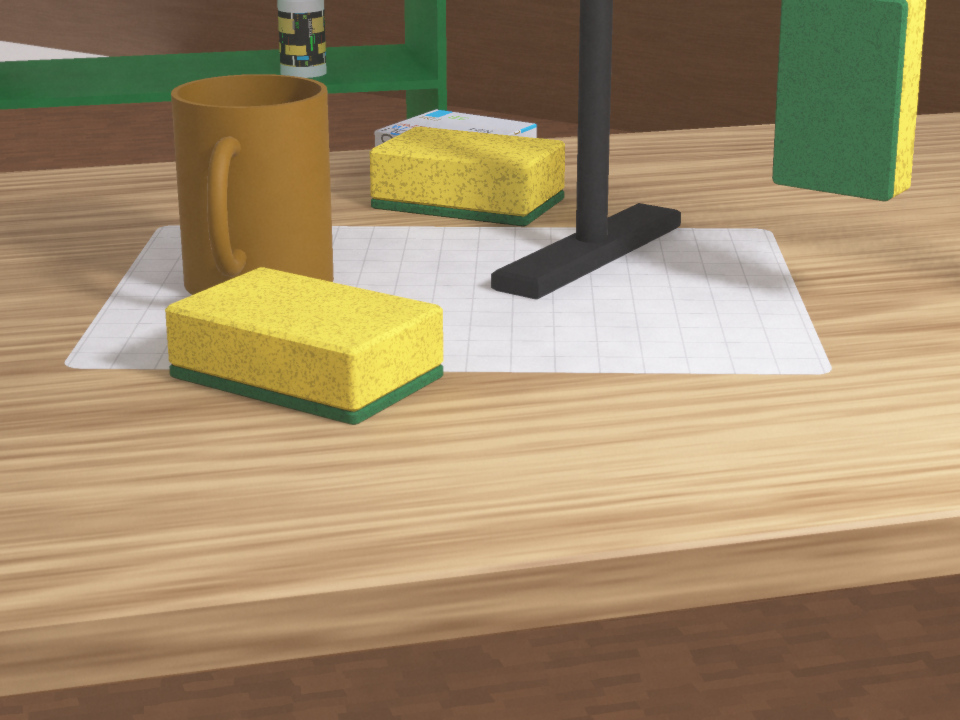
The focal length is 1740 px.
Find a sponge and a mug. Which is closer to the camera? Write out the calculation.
Sponge: at (468, 175), depth ≈ 105.1 cm
Mug: at (252, 177), depth ≈ 89.1 cm
Compare the depths: 89.1 < 105.1
Closer: mug
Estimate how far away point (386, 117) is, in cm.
472.8
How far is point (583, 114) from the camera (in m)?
0.953
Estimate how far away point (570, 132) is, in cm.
456.3
